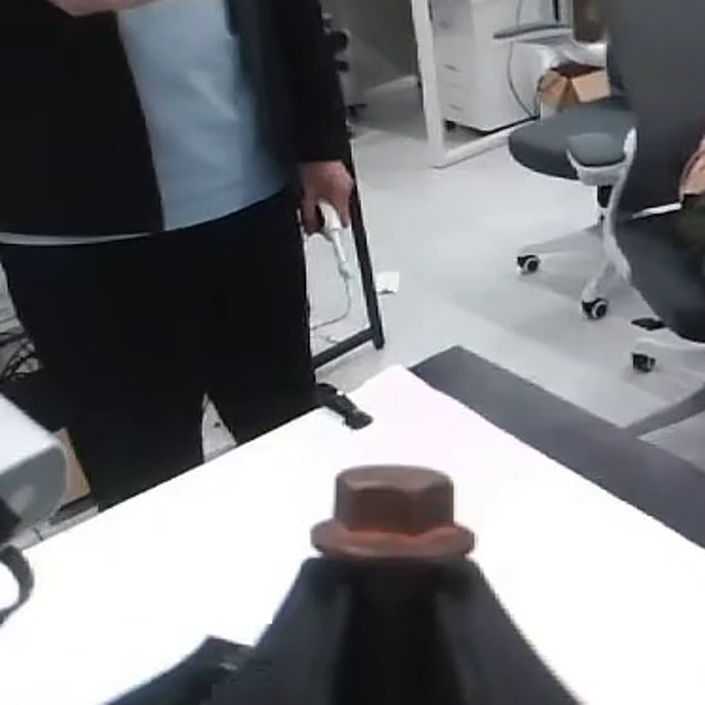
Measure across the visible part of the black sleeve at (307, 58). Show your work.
Real span ≈ 6.4 cm
Opposite edges: (279, 64), (331, 54)
Span in pixels = √((331 - 279)² + (64 - 54)²) = 53 px
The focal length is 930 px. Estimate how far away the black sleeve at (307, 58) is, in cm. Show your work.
Distance from the camera = focal length · real span / span in pixels = 930 · 6.4 / 53 = 112.3 cm
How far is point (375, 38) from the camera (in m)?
3.979
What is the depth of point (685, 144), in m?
1.731
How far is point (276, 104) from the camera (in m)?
1.056
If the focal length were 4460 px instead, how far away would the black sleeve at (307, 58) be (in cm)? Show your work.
Distance from the camera = focal length · real span / span in pixels = 4460 · 6.4 / 53 = 538.6 cm
